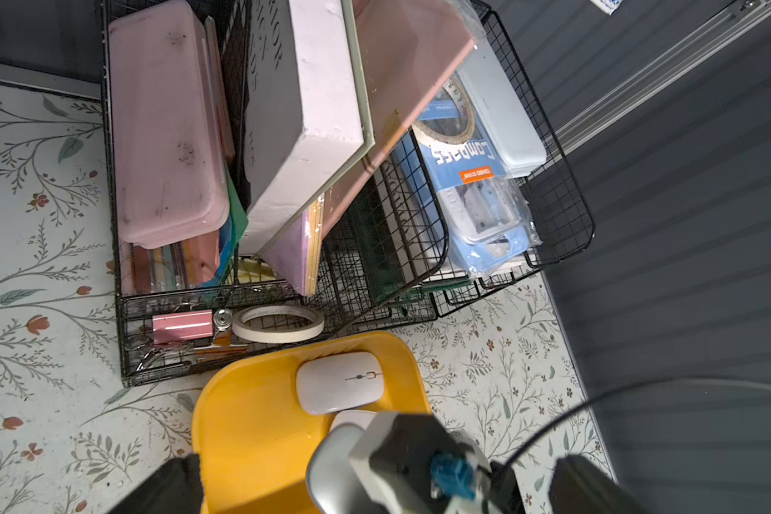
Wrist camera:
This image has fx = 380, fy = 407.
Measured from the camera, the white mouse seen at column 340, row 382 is 41 centimetres away.
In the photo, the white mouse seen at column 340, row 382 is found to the left of the gripper.
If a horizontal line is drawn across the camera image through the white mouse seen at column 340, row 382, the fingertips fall below it.
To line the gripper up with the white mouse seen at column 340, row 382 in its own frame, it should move 3 centimetres left and 21 centimetres down.
